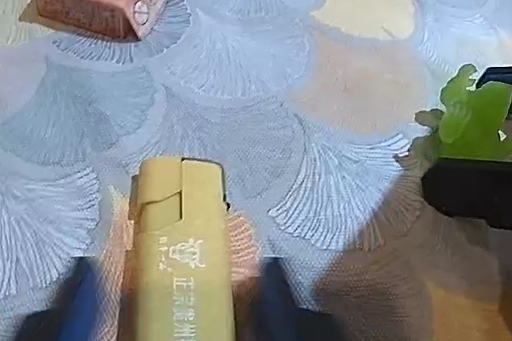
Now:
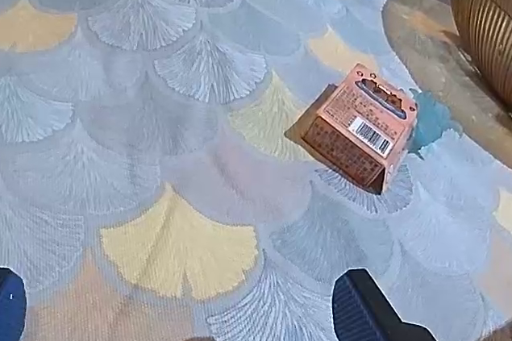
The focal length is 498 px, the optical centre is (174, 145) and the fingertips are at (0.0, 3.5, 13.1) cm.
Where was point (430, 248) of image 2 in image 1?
[214, 79]
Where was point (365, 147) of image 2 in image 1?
out of view
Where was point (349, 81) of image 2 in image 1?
out of view
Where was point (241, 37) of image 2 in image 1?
out of view
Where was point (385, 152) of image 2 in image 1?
out of view
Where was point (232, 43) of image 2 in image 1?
out of view
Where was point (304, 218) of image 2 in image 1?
[33, 99]
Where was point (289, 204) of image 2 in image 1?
[17, 90]
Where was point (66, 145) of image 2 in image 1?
out of view
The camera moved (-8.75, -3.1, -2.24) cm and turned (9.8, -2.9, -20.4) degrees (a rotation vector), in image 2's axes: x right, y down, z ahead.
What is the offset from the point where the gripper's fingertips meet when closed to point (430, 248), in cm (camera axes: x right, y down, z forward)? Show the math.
Match in image 1: (214, 79)
Lens distortion: too large to triangulate
Depth ≈ 19.2 cm
Right of the camera ≈ 11.1 cm
Down from the camera ≈ 4.5 cm
From the fingertips = (right, down, depth) - fingertips = (11.1, 4.5, 19.2) - (0.0, 3.5, 13.1) = (11.1, 1.0, 6.1) cm
Would closing now pinch that exact spot? no
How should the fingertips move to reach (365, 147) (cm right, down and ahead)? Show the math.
Match in image 1: out of view, so can't triangulate
Depth ≈ 20.4 cm
Right of the camera ≈ 8.3 cm
Down from the camera ≈ 0.1 cm
From the fingertips = (right, down, depth) - fingertips = (8.3, 0.1, 20.4) - (0.0, 3.5, 13.1) = (8.3, -3.4, 7.3) cm
Would closing now pinch that exact spot? no
